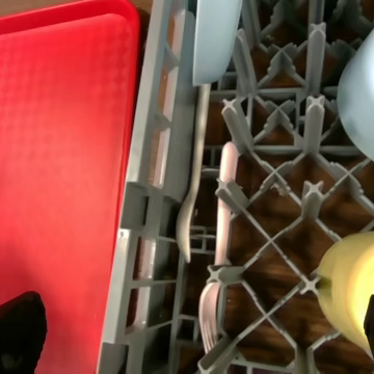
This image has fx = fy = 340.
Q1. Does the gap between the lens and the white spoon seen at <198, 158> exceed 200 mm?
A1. Yes

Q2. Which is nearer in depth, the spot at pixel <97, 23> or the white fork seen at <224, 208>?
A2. The nearer one is the white fork seen at <224, 208>.

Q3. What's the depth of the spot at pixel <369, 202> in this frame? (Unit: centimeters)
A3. I'd estimate 24 cm.

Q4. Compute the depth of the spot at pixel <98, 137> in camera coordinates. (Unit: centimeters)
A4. Approximately 35 cm.

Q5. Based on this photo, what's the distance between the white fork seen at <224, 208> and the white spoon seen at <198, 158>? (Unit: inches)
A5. I'd say 2 in.

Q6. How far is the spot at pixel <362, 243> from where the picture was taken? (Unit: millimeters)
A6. Its depth is about 158 mm.

